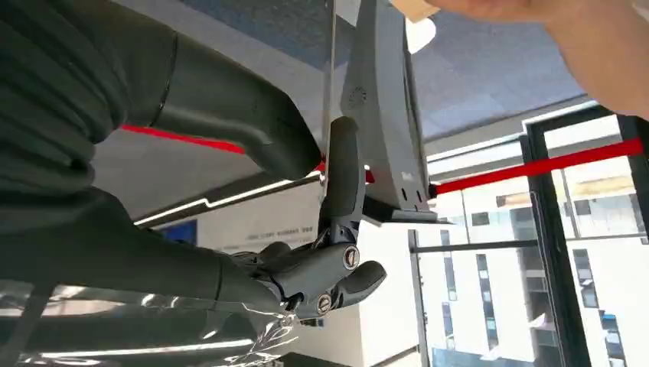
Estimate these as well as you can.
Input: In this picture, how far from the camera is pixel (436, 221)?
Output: 4.0 ft
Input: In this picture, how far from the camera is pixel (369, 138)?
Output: 4.0 ft
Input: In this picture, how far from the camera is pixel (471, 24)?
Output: 5.4 ft
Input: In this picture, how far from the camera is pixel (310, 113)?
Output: 8.3 ft
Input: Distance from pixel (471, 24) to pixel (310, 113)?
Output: 4.1 ft
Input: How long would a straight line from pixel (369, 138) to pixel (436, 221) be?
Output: 1.3 ft
